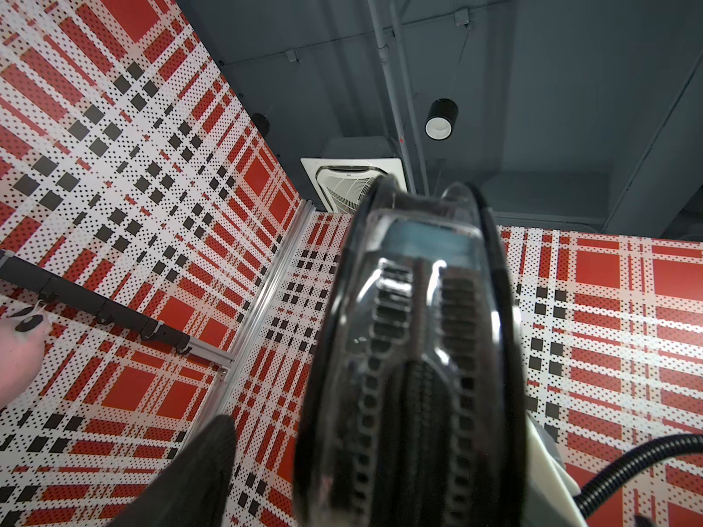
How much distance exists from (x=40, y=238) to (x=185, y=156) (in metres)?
0.264

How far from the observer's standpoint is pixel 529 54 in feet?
7.137

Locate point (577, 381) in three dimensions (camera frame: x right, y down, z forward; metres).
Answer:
(0.382, 0.187, 0.524)

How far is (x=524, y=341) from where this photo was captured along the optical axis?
579 millimetres

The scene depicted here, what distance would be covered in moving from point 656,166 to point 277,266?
2461 mm

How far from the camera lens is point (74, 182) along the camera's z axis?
42.7cm

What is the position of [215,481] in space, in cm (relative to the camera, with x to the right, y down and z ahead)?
(-4.0, 6.0, 8.6)

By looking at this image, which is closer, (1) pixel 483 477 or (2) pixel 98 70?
(1) pixel 483 477

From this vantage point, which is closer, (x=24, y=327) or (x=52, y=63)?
(x=24, y=327)

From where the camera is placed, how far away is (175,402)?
0.642m

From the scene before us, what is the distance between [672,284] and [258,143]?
883 mm

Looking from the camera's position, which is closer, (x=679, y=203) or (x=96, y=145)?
(x=96, y=145)

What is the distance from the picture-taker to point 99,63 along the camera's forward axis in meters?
0.432

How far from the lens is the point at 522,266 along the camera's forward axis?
25.48 inches

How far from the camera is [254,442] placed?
0.657m

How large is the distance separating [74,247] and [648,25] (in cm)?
290.7

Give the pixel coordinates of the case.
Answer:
(409, 365)

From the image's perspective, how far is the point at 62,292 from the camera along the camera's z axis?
408 mm
